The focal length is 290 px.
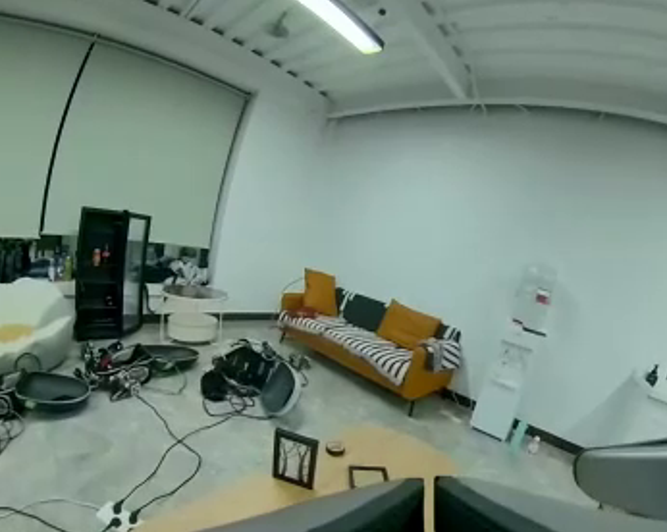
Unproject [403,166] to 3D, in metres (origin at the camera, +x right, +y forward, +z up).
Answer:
(0.653, 2.909, 1.009)

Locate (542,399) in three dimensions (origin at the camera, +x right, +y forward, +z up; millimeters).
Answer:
(1530, 1621, -956)

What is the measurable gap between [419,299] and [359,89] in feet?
8.103

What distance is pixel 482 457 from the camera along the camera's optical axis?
1.351 metres

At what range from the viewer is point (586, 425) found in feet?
4.375

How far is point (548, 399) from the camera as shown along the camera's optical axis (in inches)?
62.59

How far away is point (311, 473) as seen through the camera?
0.607 m

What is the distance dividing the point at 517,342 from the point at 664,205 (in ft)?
4.974

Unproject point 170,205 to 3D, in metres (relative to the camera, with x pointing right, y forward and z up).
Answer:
(-1.651, 3.052, 0.655)

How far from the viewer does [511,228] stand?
204.6 centimetres

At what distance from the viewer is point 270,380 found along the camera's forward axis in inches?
74.69

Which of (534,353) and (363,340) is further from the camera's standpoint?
(363,340)

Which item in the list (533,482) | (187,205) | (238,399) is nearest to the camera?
(533,482)

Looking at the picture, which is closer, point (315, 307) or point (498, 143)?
point (498, 143)

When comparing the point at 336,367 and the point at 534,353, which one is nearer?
the point at 534,353

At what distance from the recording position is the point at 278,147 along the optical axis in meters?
3.462

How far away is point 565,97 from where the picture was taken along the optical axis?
1.753 metres

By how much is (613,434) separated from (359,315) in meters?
2.506

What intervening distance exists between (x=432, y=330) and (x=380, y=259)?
3.158 feet

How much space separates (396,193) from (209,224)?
2.006 m

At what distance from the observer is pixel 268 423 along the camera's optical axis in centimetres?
158.2

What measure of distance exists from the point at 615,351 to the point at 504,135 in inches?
78.43

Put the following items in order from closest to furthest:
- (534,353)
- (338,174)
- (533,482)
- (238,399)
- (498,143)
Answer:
1. (533,482)
2. (534,353)
3. (238,399)
4. (498,143)
5. (338,174)
